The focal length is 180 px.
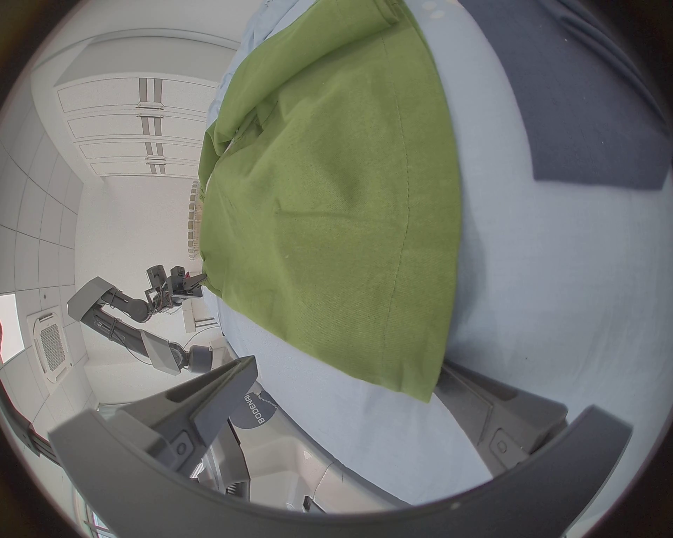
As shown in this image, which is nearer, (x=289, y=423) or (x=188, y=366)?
(x=289, y=423)

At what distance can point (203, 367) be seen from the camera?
0.391 m

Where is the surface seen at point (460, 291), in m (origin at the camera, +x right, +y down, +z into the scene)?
(0.048, 0.009, 0.061)

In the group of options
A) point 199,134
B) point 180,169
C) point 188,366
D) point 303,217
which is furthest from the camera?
point 180,169

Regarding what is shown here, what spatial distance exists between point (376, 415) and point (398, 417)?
0.63 inches

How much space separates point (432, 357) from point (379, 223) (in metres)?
0.064

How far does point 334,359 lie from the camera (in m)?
0.098

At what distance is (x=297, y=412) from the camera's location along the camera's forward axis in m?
0.175

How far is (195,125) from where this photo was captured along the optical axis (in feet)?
3.382

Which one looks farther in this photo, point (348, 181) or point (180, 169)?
point (180, 169)

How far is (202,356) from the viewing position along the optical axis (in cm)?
39.9

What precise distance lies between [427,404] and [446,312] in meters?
0.051

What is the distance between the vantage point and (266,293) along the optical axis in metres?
0.168

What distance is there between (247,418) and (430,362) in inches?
10.82

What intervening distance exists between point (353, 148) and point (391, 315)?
0.286ft

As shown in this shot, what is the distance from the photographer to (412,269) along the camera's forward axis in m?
0.073

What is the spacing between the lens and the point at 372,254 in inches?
3.40

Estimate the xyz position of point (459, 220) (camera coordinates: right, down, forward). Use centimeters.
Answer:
(4.6, -1.8, 5.8)

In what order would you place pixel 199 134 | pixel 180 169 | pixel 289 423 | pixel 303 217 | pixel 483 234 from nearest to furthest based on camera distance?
pixel 483 234 → pixel 303 217 → pixel 289 423 → pixel 199 134 → pixel 180 169

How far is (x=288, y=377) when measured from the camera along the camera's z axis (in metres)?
0.177

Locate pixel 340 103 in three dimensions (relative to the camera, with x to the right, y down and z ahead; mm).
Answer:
(3, -99, 84)

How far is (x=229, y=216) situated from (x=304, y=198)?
157 mm

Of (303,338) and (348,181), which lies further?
(303,338)
